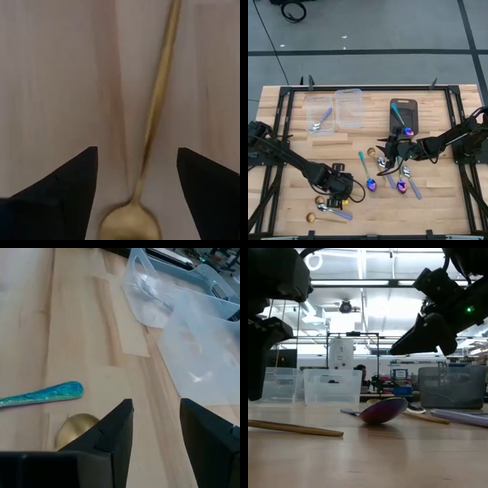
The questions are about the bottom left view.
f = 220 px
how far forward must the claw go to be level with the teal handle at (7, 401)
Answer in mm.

64

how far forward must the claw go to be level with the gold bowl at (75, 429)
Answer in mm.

56

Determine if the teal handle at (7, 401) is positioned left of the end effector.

Yes

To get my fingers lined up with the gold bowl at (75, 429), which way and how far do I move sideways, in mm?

left by 64

